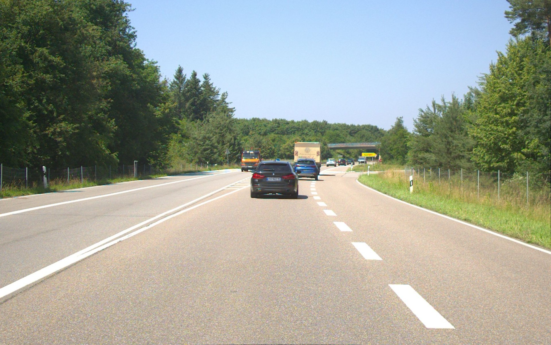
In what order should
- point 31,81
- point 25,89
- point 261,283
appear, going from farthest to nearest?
point 31,81 → point 25,89 → point 261,283

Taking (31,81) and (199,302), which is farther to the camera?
(31,81)

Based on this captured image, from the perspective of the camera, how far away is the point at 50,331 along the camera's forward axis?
856 cm

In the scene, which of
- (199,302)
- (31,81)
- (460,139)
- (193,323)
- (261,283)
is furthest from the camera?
(460,139)

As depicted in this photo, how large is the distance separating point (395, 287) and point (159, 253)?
5.01 metres

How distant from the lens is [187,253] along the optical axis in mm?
15482

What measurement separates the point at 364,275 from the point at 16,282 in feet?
14.3

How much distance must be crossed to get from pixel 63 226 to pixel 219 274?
8.78 meters

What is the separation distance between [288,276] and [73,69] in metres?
55.6

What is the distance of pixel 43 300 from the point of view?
34.0 feet

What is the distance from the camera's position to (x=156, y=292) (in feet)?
36.0

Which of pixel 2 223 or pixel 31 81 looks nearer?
pixel 2 223

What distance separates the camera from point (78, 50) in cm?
6580

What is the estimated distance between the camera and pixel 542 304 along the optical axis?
35.0 ft

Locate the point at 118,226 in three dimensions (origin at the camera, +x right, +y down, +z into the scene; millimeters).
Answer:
(-3333, 1225, 21087)

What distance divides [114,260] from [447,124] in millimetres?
67637

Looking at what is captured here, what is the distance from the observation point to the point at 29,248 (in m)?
15.9

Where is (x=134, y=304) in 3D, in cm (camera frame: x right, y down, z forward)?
(-144, 138, 1012)

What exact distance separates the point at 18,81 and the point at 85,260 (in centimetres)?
5107

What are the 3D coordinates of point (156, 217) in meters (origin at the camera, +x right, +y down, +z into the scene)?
(-2.92, 1.20, 24.52)

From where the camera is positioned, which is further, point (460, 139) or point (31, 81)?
point (460, 139)

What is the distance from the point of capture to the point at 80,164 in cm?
6738

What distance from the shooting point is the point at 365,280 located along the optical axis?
40.3ft
